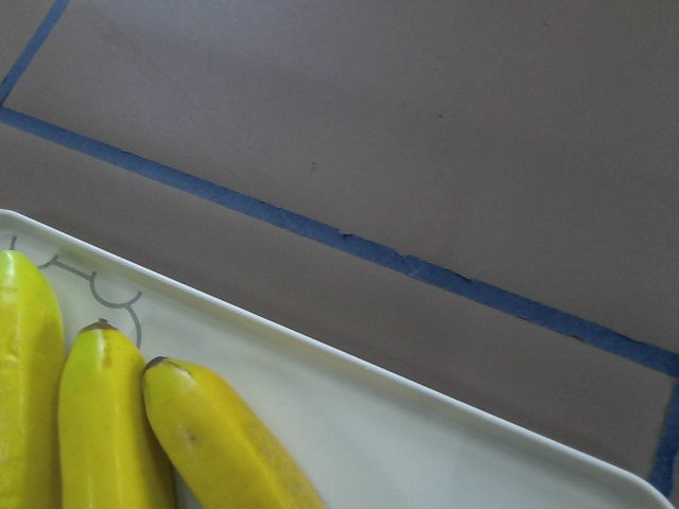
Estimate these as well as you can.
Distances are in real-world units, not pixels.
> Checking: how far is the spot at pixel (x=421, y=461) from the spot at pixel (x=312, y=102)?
19.0cm.
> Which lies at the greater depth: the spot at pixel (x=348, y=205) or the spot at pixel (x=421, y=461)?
The spot at pixel (x=348, y=205).
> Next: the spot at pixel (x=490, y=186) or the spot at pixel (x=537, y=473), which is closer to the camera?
The spot at pixel (x=537, y=473).
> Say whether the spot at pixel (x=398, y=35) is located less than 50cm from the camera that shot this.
Yes.
